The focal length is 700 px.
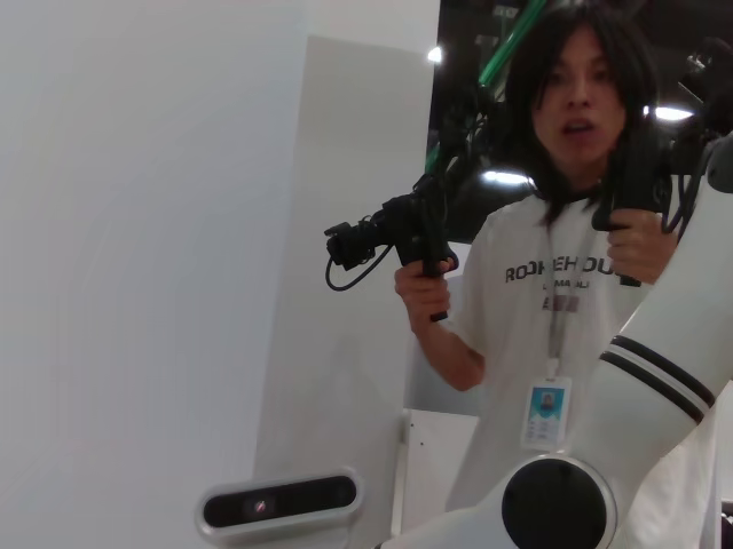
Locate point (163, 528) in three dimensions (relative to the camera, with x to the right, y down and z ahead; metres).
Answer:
(-0.211, 0.272, 0.761)

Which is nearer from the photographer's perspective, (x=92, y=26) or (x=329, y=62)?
(x=92, y=26)

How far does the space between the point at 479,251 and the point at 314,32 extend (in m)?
1.099

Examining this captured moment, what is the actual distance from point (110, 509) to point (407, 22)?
5.530 ft

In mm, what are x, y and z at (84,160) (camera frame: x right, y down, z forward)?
(-321, -137, 823)

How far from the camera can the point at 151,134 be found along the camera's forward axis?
850mm

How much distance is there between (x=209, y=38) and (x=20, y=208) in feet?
1.023

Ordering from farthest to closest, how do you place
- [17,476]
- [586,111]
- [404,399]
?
[404,399]
[586,111]
[17,476]

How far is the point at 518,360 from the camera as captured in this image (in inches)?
45.04

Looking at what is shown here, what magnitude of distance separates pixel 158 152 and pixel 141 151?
0.020 meters

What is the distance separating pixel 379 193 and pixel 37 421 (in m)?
1.331

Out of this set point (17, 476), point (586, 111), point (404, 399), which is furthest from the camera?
point (404, 399)

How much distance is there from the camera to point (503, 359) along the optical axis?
1166 millimetres

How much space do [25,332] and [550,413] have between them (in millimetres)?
746

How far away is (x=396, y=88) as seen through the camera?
2025 millimetres

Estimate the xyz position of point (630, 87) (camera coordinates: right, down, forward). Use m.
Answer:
(0.402, -0.283, 1.043)

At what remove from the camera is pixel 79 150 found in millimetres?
824

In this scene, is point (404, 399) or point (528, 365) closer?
point (528, 365)

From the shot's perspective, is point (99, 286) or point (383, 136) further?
point (383, 136)

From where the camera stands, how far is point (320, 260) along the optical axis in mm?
1872

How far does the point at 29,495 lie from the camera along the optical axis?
736 mm

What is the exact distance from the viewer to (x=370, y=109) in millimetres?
2013

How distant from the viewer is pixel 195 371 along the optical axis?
0.804m
